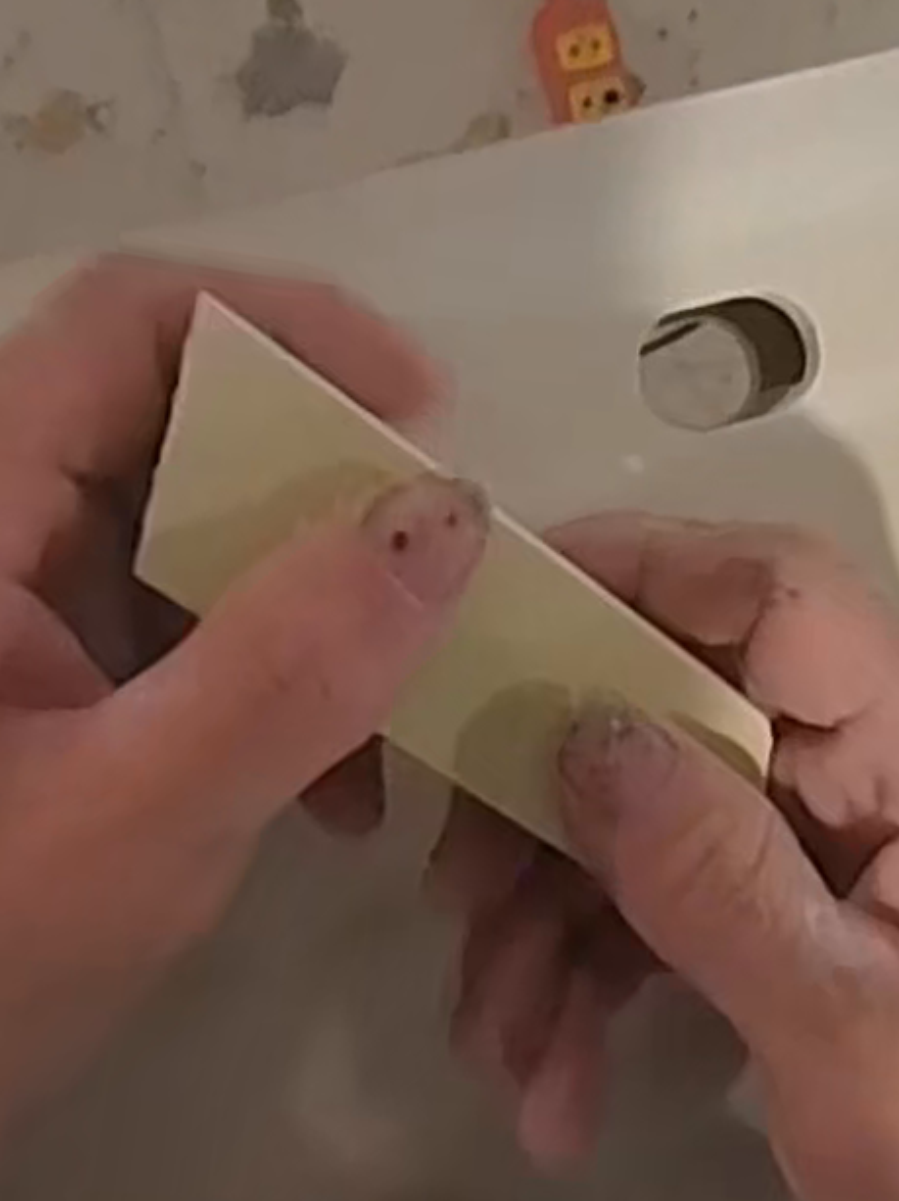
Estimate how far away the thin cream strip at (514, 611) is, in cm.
19.1
